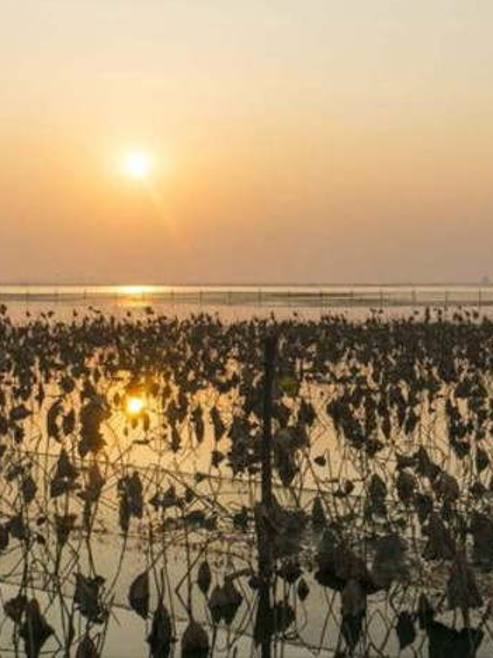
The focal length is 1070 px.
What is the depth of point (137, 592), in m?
6.840
